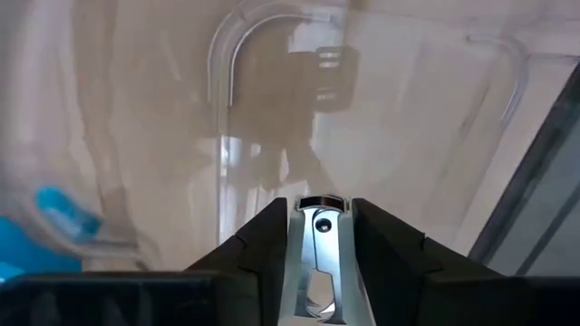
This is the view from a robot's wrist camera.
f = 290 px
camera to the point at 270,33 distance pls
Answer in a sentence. Looking through the camera, the point at 270,33 is about 118 mm away.
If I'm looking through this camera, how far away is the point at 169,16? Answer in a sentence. The point at 169,16 sits 110 mm from the camera.
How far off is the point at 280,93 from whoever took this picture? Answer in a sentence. In camera coordinates, the point at 280,93 has a depth of 130 mm.
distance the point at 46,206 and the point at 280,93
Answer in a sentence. The vector from the point at 46,206 to the point at 280,93 has a length of 122 mm.
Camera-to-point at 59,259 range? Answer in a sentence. The distance between the lens and the point at 59,259 is 138 mm.
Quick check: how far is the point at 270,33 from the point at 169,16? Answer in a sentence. The estimated distance from the point at 169,16 to the point at 270,33 is 39 mm.
